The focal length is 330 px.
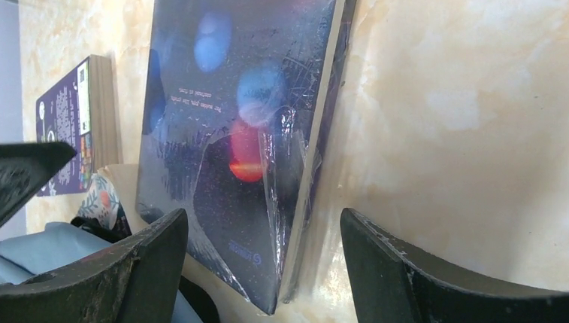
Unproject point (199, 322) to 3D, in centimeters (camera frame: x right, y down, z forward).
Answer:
(-5.0, 9.4, 18.4)

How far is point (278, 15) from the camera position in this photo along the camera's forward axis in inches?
5.91

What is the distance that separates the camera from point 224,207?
0.178 meters

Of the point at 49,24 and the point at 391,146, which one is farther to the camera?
the point at 49,24

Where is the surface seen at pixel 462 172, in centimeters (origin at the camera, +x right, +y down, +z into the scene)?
(6.6, 0.4, 12.2)

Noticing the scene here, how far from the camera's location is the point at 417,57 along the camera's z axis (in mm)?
132

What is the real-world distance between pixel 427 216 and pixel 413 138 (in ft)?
0.103

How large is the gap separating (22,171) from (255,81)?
0.377 feet

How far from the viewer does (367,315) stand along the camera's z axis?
0.111 meters

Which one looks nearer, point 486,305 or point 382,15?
point 486,305

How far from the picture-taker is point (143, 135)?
0.233 meters

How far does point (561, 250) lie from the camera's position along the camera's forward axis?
104 millimetres

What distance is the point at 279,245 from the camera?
0.154m

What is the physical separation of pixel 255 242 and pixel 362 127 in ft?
0.251

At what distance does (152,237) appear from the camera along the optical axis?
0.103 m

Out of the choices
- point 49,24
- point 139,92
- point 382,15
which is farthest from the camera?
point 49,24

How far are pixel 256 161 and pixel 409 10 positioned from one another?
0.303ft

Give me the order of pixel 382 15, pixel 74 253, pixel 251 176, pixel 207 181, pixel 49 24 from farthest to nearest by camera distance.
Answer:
1. pixel 49 24
2. pixel 74 253
3. pixel 207 181
4. pixel 251 176
5. pixel 382 15

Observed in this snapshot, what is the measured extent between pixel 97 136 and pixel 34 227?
14.27 inches

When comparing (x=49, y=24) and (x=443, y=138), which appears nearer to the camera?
(x=443, y=138)

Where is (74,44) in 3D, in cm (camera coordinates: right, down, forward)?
(-24.9, -13.9, 37.7)

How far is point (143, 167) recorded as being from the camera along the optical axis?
23.5cm

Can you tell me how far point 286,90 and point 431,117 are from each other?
0.061 m
